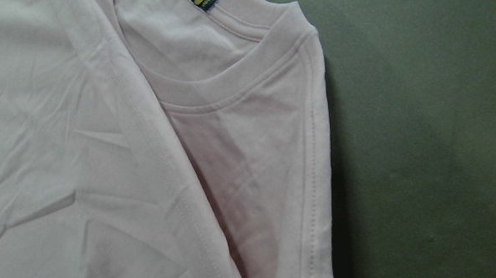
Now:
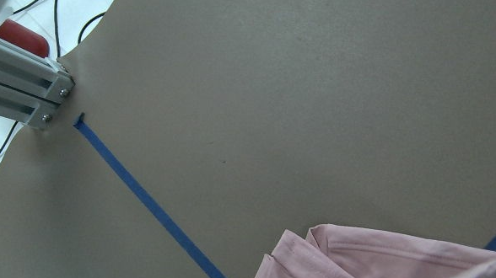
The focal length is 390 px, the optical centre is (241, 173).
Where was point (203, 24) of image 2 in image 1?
out of view
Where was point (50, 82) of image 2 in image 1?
out of view
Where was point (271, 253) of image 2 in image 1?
out of view
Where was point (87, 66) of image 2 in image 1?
out of view
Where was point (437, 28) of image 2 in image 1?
out of view
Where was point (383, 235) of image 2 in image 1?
out of view
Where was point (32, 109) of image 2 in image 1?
out of view
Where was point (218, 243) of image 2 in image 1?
out of view
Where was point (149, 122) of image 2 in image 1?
out of view
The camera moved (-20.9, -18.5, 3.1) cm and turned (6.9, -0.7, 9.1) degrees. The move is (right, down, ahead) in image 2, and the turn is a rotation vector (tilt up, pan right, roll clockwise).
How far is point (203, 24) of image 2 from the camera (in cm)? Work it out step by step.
In image 1: out of view, so can't triangulate
Depth ~ 35.7 cm
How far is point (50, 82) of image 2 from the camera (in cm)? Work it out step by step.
In image 1: out of view, so can't triangulate
Depth ~ 38.3 cm
